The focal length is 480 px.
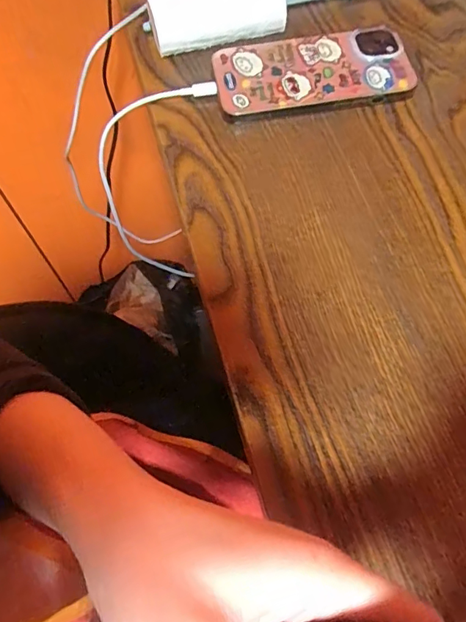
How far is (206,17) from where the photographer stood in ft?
1.185

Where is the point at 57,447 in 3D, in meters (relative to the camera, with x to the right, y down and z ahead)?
(-0.069, 0.054, 0.185)

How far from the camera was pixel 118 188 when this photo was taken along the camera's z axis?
67.6 cm

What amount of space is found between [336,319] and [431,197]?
0.110m

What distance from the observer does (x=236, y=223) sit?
0.315 meters

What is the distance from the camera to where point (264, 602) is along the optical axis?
0.133 meters

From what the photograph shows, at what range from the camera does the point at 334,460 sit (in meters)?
0.248

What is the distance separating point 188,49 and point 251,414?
11.18 inches

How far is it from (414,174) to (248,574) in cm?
27.7

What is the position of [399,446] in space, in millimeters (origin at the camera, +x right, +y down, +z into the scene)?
(88, 72, 251)

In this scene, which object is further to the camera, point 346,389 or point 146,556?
point 346,389

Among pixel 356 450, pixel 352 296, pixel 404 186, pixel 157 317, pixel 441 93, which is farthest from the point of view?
pixel 157 317

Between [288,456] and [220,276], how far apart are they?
0.116 metres

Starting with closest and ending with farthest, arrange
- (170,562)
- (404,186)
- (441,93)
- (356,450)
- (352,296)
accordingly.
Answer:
(170,562)
(356,450)
(352,296)
(404,186)
(441,93)

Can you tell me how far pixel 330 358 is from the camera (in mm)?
272

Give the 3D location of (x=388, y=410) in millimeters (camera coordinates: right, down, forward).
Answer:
(84, 55, 259)

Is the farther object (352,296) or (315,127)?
(315,127)

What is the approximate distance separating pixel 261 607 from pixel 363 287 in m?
0.199

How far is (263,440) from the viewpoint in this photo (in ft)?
0.827

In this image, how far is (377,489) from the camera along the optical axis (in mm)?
242

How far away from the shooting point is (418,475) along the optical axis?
0.800ft

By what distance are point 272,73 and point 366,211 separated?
5.11 inches

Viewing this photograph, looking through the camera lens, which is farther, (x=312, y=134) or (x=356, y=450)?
(x=312, y=134)
